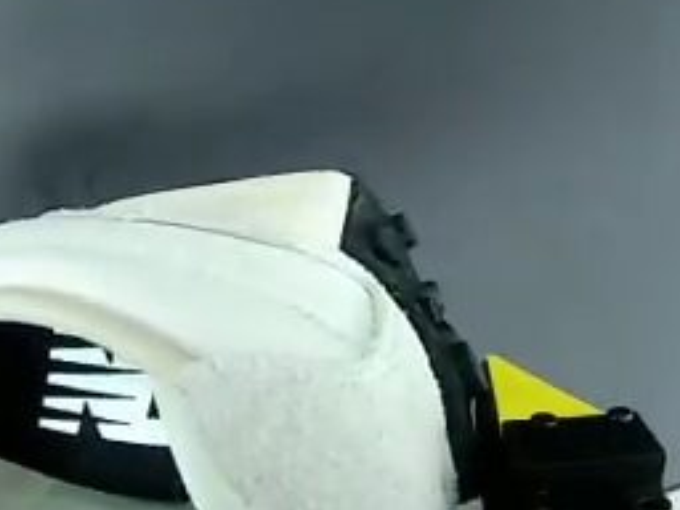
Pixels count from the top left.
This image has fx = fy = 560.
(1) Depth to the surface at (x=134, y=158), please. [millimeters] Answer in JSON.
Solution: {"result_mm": 344}
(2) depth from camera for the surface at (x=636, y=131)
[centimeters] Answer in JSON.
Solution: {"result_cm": 31.0}
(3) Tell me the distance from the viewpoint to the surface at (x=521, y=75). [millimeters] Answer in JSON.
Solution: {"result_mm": 308}
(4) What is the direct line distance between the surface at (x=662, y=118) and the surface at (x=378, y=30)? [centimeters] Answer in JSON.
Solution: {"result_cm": 18.9}
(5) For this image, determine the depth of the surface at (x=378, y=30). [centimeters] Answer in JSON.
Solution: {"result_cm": 30.9}
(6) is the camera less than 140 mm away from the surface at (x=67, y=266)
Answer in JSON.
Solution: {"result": true}
